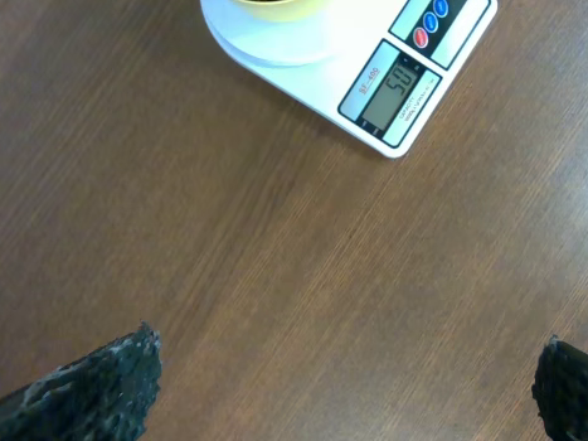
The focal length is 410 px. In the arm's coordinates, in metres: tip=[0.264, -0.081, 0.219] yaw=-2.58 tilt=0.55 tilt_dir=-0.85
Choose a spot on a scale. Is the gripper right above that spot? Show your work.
Scale: at (367, 61)
Spot straight below the gripper: (379, 281)
Error right in the picture ≈ -0.011 m
Error up in the picture ≈ 0.169 m
Picture right, in the arm's axes = (cos(yaw), sin(yaw)) = (cos(-2.58), sin(-2.58)) = (-0.846, -0.533)
Picture up, in the arm's axes = (-sin(yaw), cos(yaw)) = (0.533, -0.846)
Move = error right * picture right + error up * picture up = -0.011 * (-0.846, -0.533) + 0.169 * (0.533, -0.846) = (0.099, -0.137) m
Goal = tip + move = (0.264, -0.081) + (0.099, -0.137) = (0.363, -0.218) m
Distance to move = sqrt(0.099^2 + (-0.137)^2) = 0.169 m
Lined up (within 0.02 m)? 0.169 >= 0.02, so no
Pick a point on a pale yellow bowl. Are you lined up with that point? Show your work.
Pale yellow bowl: at (287, 10)
Spot straight below the gripper: (379, 281)
Error right in the picture ≈ -0.059 m
Error up in the picture ≈ 0.179 m
Picture right, in the arm's axes = (cos(yaw), sin(yaw)) = (cos(-2.58), sin(-2.58)) = (-0.846, -0.533)
Picture up, in the arm's axes = (-sin(yaw), cos(yaw)) = (0.533, -0.846)
Move = error right * picture right + error up * picture up = -0.059 * (-0.846, -0.533) + 0.179 * (0.533, -0.846) = (0.145, -0.120) m
Goal = tip + move = (0.264, -0.081) + (0.145, -0.120) = (0.409, -0.201) m
Distance to move = sqrt(0.145^2 + (-0.120)^2) = 0.188 m
Lined up (within 0.02 m)? 0.188 >= 0.02, so no
